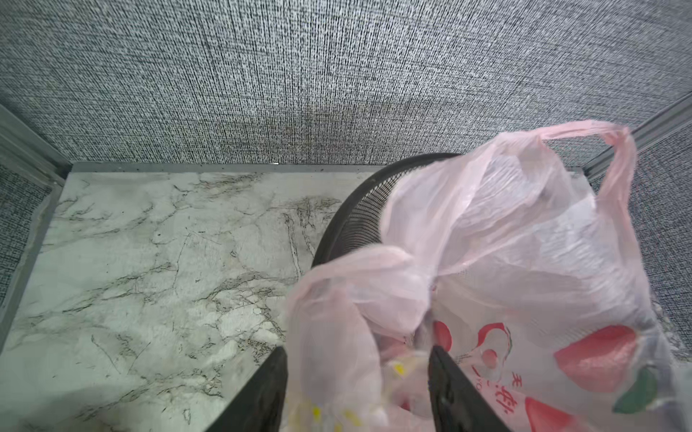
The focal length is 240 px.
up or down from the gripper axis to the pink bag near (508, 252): down
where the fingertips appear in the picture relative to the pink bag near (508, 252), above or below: below
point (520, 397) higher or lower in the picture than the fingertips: lower
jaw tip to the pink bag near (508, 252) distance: 18 cm
